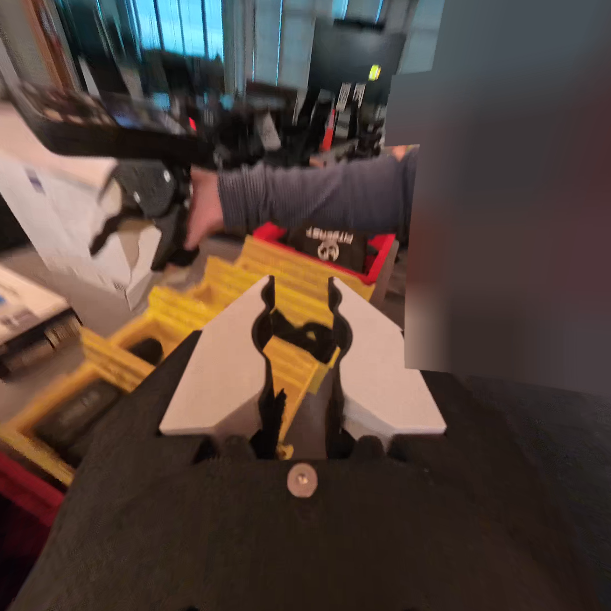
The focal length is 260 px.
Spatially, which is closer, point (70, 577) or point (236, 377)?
point (70, 577)

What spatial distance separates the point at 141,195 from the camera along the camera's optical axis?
9.50 inches

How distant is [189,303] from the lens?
367 millimetres

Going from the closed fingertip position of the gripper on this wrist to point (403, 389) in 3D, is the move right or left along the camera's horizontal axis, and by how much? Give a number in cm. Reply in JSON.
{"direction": "right", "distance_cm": 2.8}

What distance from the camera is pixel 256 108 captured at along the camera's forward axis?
0.675 metres

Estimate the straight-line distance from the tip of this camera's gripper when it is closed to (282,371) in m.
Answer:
0.230

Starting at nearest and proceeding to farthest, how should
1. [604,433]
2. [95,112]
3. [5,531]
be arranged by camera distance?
1. [604,433]
2. [95,112]
3. [5,531]

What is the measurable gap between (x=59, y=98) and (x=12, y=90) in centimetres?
2.2

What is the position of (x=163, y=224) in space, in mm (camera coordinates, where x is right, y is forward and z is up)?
(-134, 241, 76)

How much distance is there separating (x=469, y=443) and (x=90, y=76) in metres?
6.751

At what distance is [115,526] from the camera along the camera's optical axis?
0.148ft

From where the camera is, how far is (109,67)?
2.717 m

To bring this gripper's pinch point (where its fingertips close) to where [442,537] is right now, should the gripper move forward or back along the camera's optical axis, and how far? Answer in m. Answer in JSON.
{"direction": "back", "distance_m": 0.109}

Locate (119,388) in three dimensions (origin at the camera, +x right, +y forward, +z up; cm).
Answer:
(-21.8, 30.0, -9.7)

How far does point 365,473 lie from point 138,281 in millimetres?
280

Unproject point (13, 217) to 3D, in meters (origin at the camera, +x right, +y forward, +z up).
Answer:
(-0.702, 0.616, 0.212)

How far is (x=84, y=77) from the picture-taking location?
4631 millimetres

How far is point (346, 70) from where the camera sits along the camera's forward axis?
484.7cm

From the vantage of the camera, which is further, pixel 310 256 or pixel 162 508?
pixel 310 256

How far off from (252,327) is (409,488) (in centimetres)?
6.7

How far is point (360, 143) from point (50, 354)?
6.692 feet

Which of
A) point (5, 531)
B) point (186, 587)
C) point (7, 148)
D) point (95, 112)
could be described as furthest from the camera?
point (7, 148)

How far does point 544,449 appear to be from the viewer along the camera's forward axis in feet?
0.510

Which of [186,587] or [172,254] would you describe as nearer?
[186,587]

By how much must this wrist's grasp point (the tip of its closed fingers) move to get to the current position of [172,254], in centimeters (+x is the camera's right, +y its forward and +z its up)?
(-13.2, 10.2, 3.5)

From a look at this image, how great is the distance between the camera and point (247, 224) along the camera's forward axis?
310 mm

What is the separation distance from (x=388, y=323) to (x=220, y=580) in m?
0.083
